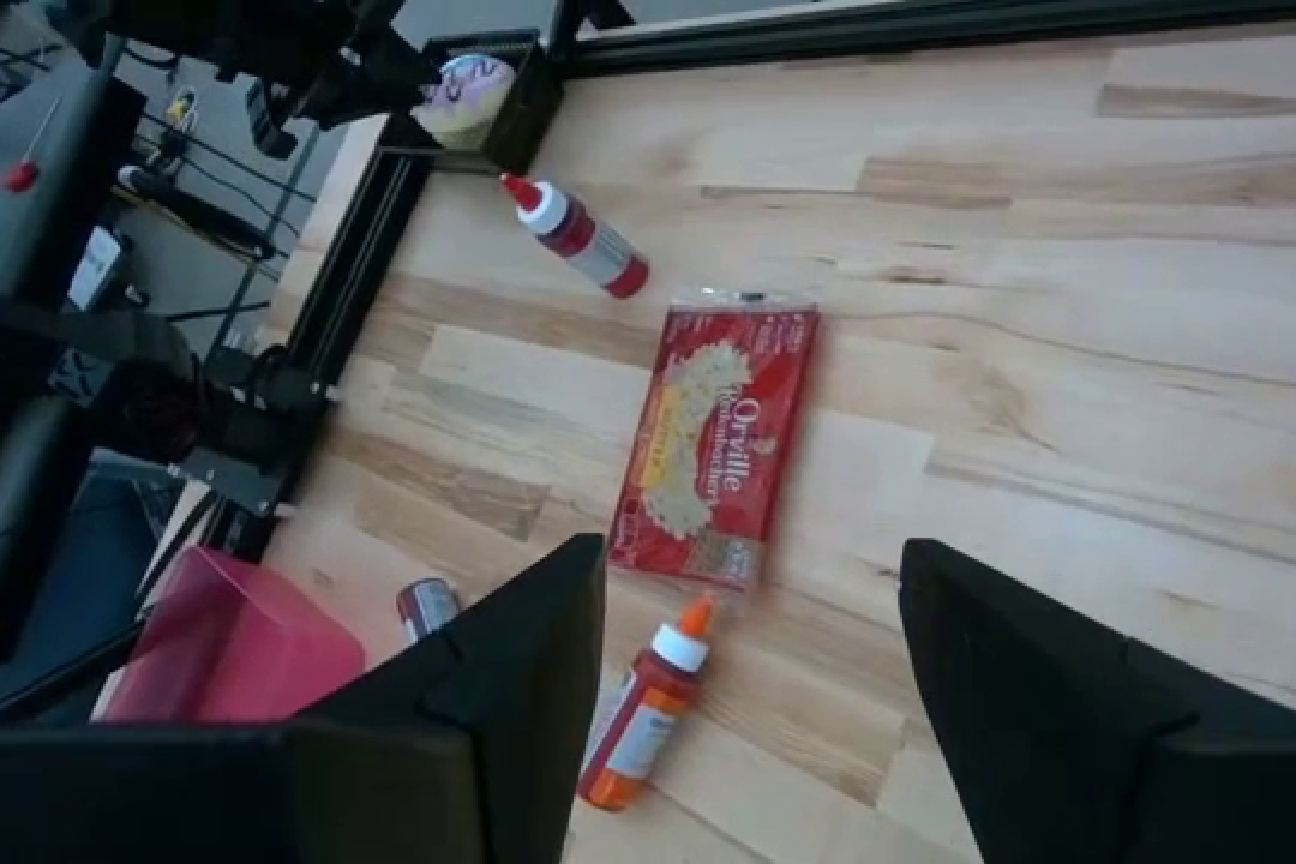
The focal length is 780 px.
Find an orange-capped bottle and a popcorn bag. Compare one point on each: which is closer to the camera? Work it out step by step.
Orange-capped bottle: pixel (642, 706), depth ≈ 39.0 cm
Popcorn bag: pixel (733, 363), depth ≈ 44.8 cm
Comparison: 39.0 < 44.8
Closer to the camera: orange-capped bottle
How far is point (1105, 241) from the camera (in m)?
0.373
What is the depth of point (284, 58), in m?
0.483
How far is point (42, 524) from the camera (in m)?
0.863
